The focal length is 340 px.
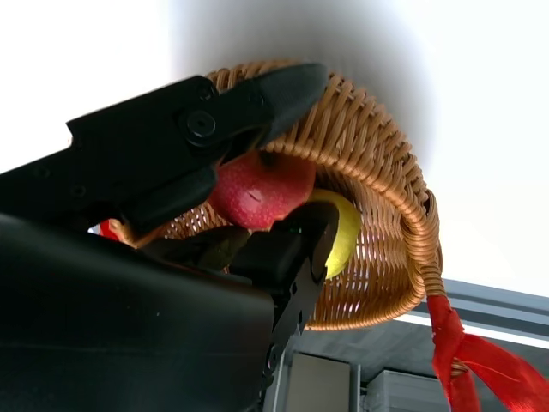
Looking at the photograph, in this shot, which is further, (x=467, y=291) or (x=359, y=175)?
(x=467, y=291)

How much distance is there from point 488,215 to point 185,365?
0.811 feet

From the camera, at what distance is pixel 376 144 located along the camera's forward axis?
0.136 meters

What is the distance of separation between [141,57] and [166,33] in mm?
25

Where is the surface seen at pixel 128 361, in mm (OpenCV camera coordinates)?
(-27, 28, 61)

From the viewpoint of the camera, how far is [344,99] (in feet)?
0.415

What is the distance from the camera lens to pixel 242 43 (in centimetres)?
18.1

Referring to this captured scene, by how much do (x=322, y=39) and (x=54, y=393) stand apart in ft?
0.581

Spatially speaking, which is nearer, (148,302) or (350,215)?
(148,302)

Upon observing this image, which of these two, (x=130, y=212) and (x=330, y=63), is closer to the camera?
(x=130, y=212)

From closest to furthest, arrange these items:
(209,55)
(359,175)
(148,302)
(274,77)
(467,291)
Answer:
1. (148,302)
2. (274,77)
3. (359,175)
4. (209,55)
5. (467,291)

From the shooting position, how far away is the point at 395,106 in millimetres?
193

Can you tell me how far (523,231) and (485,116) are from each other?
0.382 feet

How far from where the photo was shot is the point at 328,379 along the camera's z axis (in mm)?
2129

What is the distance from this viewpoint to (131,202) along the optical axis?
0.073m

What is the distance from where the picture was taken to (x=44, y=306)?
2.00 inches

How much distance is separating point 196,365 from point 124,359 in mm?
17

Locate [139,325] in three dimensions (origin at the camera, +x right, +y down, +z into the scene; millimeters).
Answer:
(-25, 21, 61)

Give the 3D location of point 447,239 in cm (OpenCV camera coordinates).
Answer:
(13.8, 2.5, 27.2)

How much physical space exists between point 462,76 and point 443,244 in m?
0.149

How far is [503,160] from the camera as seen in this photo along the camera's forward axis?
0.676 feet

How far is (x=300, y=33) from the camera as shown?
0.172m

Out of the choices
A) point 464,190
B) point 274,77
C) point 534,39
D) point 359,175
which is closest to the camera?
point 274,77
